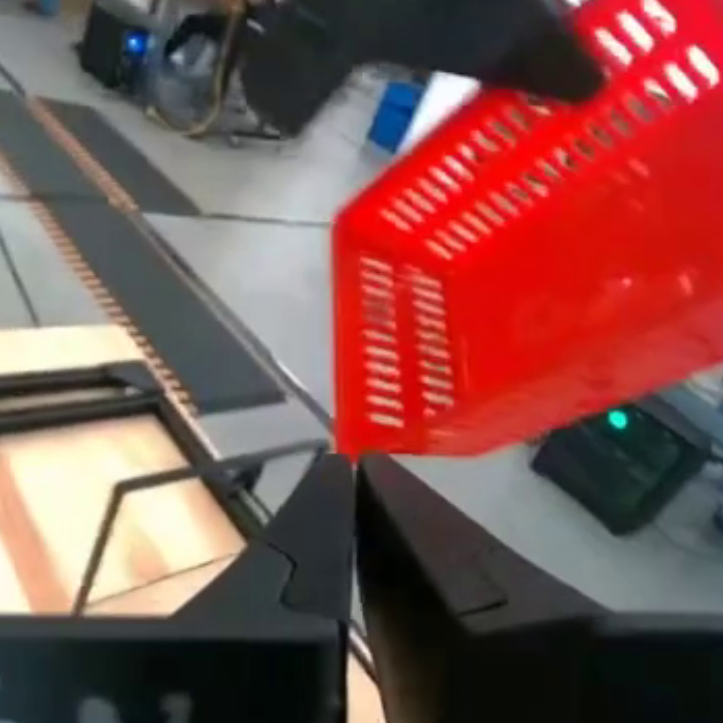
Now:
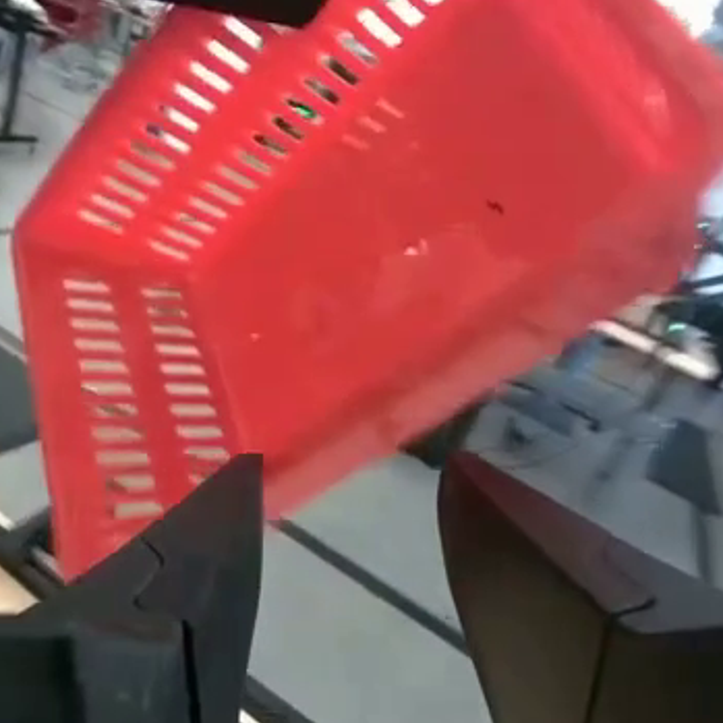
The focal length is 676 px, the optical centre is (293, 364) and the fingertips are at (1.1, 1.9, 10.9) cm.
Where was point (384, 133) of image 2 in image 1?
[626, 184]
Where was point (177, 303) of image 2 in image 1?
[436, 289]
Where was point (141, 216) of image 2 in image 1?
[427, 222]
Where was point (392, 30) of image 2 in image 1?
[647, 112]
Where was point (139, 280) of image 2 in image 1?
[413, 269]
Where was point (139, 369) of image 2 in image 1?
[402, 331]
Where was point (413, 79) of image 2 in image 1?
[655, 149]
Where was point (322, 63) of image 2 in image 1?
[587, 129]
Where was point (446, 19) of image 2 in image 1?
[691, 109]
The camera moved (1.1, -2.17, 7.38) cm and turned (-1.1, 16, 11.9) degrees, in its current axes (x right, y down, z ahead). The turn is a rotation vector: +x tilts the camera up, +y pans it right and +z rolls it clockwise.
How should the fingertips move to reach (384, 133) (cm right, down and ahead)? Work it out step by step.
Same point in image 1: (626, 184)
Lens distortion: small, but the parallax is too slight for a reliable depth
Depth by eye ≈ 19.7 cm
Right of the camera = (x − centre x) × depth / focal length = (384 − 293) × 19.7 / 676 = 2.7 cm
Down from the camera = (y − centre y) × depth / focal length = (133 − 364) × 19.7 / 676 = -6.7 cm
From the fingertips = (right, down, depth) − fingertips = (2.7, -6.7, 19.7) − (1.1, 1.9, 10.9) = (1.6, -8.6, 8.8) cm
Between the fingers? no
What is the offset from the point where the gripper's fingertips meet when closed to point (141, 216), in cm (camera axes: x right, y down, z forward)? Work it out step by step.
Same point in image 1: (427, 222)
Lens distortion: small
With the camera's turn undone = (427, 222) rotated by (1.1, -16, -11.9) degrees = (205, 205)
Parallax in x = 205 − 141 = 64 px
Pixels from centre = 205 − 293 = -88 px
Depth = (focal length × move right − pixels from centre × move ahead) / parallax = (676 × 1.1 − (-88) × 7.38) / 64 = (743.6 − (-649.44)) / 64 = 1393.04 / 64 = 21.8 cm
Right of the camera = (x − centre x) × depth / focal length = (141 − 293) × 21.8 / 676 = -4.9 cm
Down from the camera = (y − centre y) × depth / focal length = (216 − 364) × 21.8 / 676 = -4.8 cm
From the fingertips = (right, down, depth) − fingertips = (-4.9, -4.8, 21.8) − (1.1, 1.9, 10.9) = (-6.0, -6.7, 10.9) cm
Between the fingers? no
